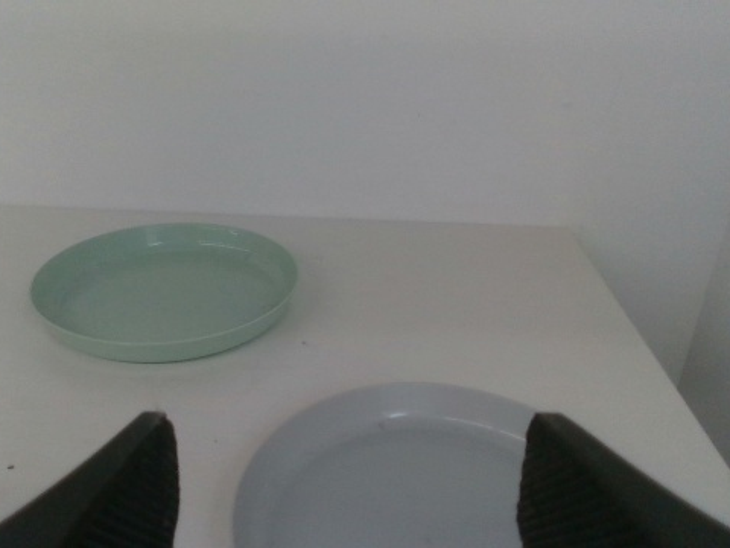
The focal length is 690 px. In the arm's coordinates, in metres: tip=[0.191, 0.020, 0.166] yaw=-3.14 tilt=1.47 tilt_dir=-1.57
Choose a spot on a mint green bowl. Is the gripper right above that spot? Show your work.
Mint green bowl: pixel (168, 289)
Going straight down, the gripper lands: below the image
Offset right in the image ≈ -0.118 m
Offset up in the image ≈ 0.364 m
Image right, in the arm's axes = (cos(yaw), sin(yaw)) = (cos(-3.14), sin(-3.14)) = (-1.000, -0.002)
Image up, in the arm's axes = (-sin(yaw), cos(yaw)) = (0.002, -1.000)
Move = offset right × image right + offset up × image up = -0.118 × (-1.000, -0.002) + 0.364 × (0.002, -1.000) = (0.119, -0.364) m
Target = tip + move = (0.191, 0.020) + (0.119, -0.364) = (0.310, -0.344) m
Distance to move = √(0.119² + (-0.364)²) = 0.383 m
Lined up (within 0.02 m)? 0.383 ≥ 0.02, so no
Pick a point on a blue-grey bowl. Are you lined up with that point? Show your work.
Blue-grey bowl: pixel (402, 466)
Going straight down, the gripper lands: below the image
Offset right in the image ≈ 0.037 m
Offset up in the image ≈ 0.181 m
Image right, in the arm's axes = (cos(yaw), sin(yaw)) = (cos(-3.14), sin(-3.14)) = (-1.000, -0.002)
Image up, in the arm's axes = (-sin(yaw), cos(yaw)) = (0.002, -1.000)
Move = offset right × image right + offset up × image up = 0.037 × (-1.000, -0.002) + 0.181 × (0.002, -1.000) = (-0.037, -0.181) m
Target = tip + move = (0.191, 0.020) + (-0.037, -0.181) = (0.154, -0.161) m
Distance to move = √((-0.037)² + (-0.181)²) = 0.185 m
Lined up (within 0.02 m)? 0.185 ≥ 0.02, so no
